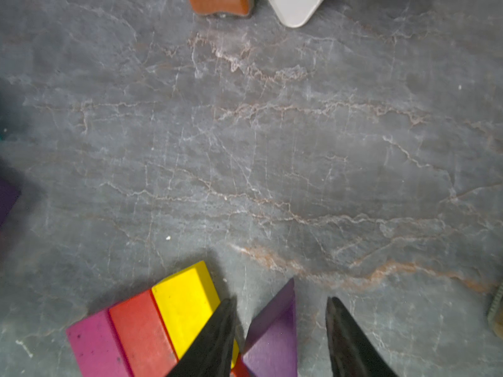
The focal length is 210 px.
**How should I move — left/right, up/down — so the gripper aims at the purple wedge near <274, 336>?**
Left: 0.004 m / down: 0.028 m.

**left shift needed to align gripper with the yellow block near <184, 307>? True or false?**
True.

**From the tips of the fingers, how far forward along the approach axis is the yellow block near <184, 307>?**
0.021 m.

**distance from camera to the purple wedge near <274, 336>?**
0.112 m.

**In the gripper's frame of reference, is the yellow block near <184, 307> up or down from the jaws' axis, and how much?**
Down: 0.030 m.

